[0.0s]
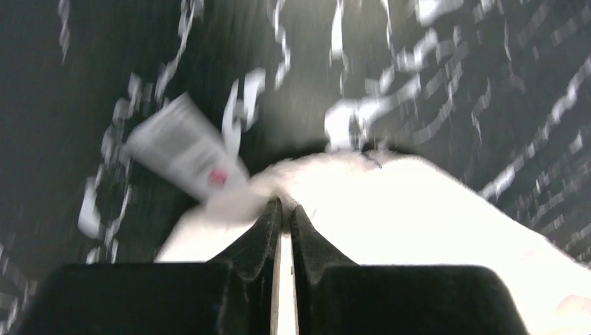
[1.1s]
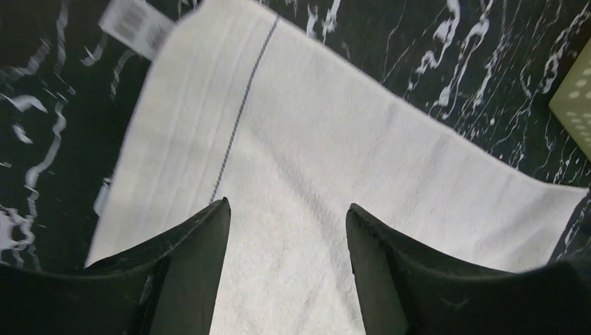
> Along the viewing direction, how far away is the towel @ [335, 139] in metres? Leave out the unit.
0.269
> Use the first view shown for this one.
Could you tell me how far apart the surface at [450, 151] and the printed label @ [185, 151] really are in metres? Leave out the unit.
0.142
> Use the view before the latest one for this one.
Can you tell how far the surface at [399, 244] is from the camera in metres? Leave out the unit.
0.203
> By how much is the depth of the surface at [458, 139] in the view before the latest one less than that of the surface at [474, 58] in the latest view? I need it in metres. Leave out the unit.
0.137
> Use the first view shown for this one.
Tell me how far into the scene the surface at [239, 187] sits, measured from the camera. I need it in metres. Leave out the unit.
0.150
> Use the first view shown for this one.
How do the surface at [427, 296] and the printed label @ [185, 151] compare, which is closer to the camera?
surface at [427, 296]
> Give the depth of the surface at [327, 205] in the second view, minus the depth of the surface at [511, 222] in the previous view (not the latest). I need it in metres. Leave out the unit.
0.057
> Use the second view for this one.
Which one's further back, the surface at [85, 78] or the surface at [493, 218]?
surface at [493, 218]
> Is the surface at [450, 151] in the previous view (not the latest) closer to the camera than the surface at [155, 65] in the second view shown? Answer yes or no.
Yes
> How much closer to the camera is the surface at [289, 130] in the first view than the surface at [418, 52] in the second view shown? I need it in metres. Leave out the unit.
0.139
